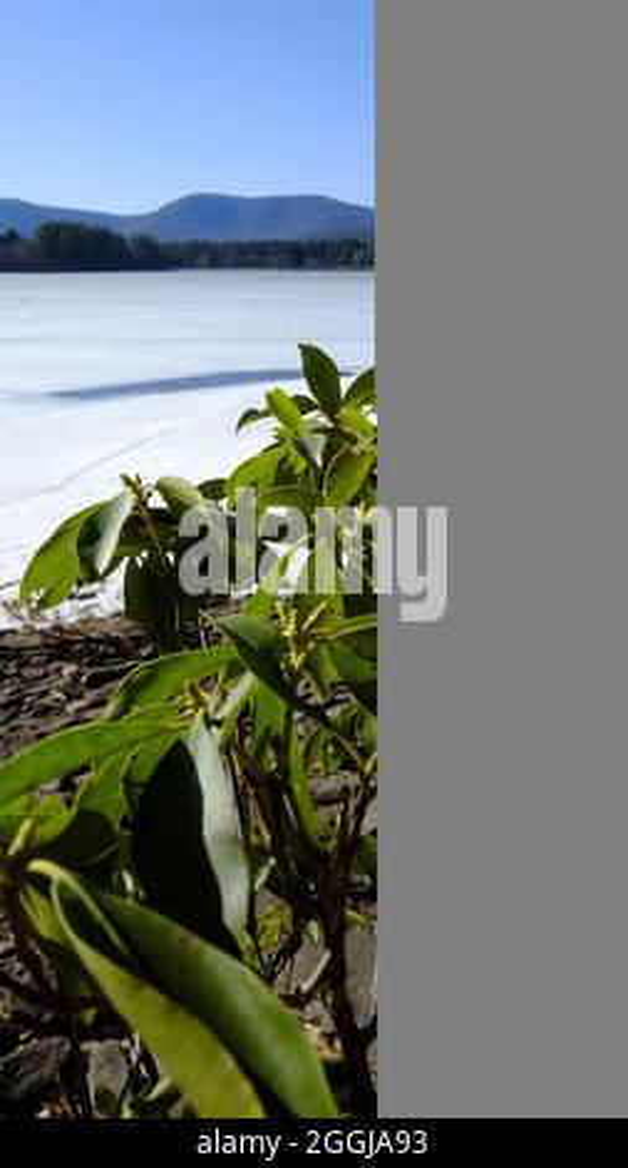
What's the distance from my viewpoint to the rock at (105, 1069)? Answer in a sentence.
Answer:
The range from the camera to the rock at (105, 1069) is 199.0 centimetres.
